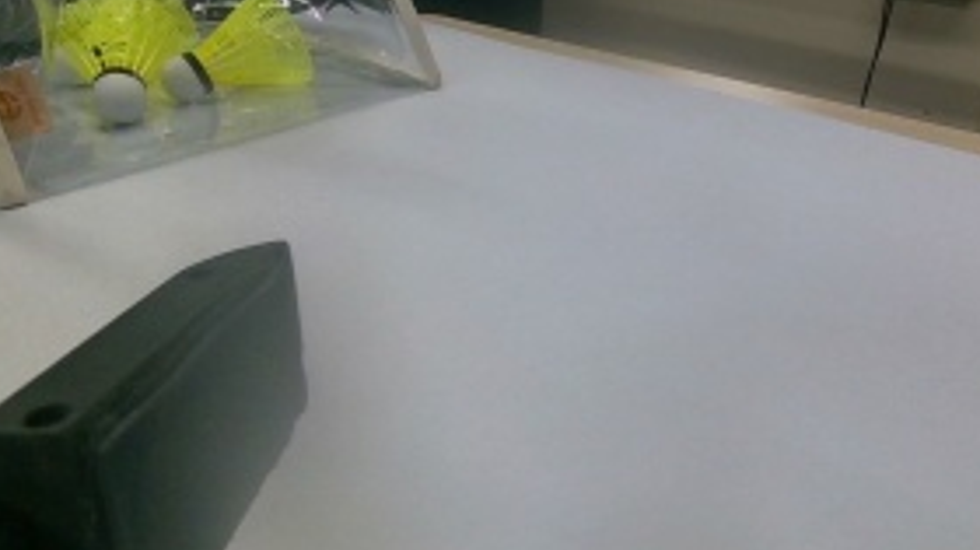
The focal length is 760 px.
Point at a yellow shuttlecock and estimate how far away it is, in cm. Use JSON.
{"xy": [127, 29], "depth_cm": 40.0}
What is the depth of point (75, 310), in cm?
26.4
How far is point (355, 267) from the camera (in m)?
0.30
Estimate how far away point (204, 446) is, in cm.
6.7
